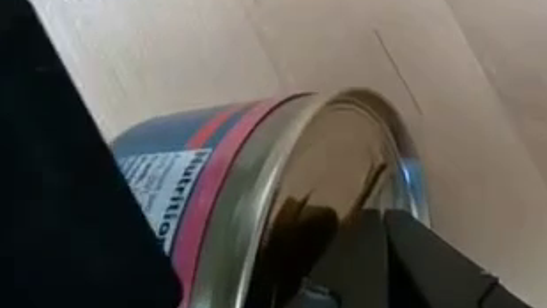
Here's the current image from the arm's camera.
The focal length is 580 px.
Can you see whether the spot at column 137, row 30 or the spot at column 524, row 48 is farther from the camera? the spot at column 137, row 30
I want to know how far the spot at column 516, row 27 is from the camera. 5.1 in
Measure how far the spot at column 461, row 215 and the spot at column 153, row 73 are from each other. 3.9 in
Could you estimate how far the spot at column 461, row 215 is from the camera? 5.5 in
